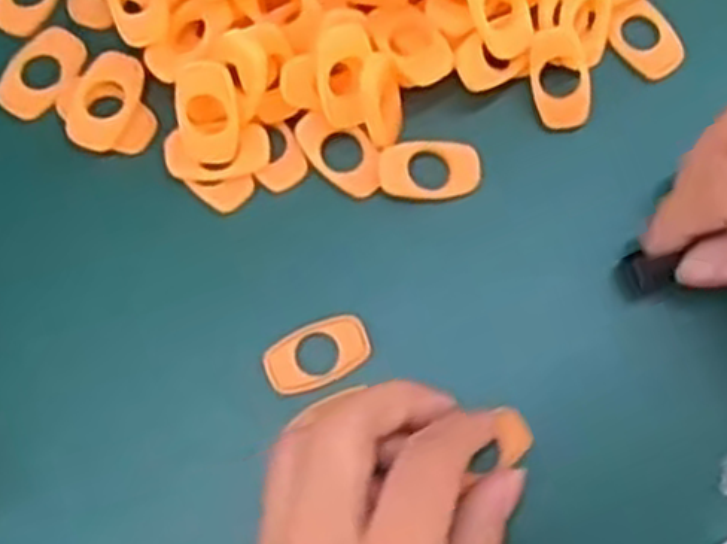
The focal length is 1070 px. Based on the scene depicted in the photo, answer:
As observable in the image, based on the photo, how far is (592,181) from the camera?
1.146ft

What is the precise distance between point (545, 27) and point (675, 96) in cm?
5.2

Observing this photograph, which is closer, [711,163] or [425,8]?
[711,163]

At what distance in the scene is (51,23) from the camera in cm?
36.8

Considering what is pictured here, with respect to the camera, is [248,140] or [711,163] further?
[248,140]

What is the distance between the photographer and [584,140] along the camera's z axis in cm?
35.1

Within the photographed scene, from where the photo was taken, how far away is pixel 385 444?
297 millimetres

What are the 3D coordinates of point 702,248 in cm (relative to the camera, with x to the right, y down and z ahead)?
(10.2, -0.7, 31.7)

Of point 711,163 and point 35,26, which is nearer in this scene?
point 711,163

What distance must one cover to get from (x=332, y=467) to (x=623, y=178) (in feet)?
0.464

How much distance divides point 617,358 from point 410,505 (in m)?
0.100

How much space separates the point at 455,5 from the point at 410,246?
0.257 ft

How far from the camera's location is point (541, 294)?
0.346m

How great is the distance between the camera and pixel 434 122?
35.2cm

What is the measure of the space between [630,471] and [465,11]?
0.154 meters

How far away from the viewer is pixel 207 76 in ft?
1.099

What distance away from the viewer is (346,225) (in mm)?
352

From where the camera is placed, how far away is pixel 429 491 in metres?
0.283

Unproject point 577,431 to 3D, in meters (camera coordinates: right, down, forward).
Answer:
(0.068, 0.051, 0.339)

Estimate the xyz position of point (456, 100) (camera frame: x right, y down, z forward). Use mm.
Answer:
(31, -56, 351)
